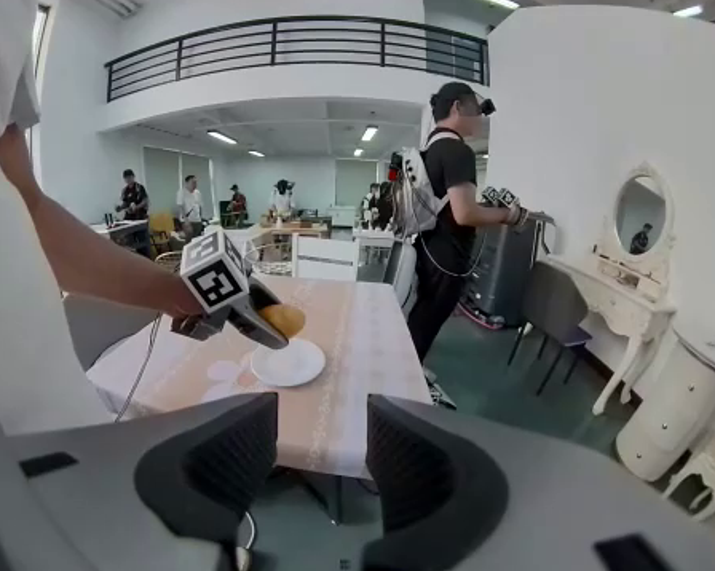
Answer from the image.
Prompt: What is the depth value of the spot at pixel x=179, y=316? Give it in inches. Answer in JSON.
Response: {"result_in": 11.5}

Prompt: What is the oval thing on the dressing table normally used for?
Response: Looking at your reflection

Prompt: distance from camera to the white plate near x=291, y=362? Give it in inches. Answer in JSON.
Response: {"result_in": 18.3}

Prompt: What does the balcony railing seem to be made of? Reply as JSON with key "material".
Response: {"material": "metal"}

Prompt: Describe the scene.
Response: A large indoor space with white walls and an upper balcony has a cloth-covered table in the middle, where a hand-held gripper holds a yellow-orange object over a plate. To the right, a person in black with a pale backpack and a head-mounted device stands near a dark grey cabinet-like object, with a chair and a white vanity nearby. Several other people are in the background.

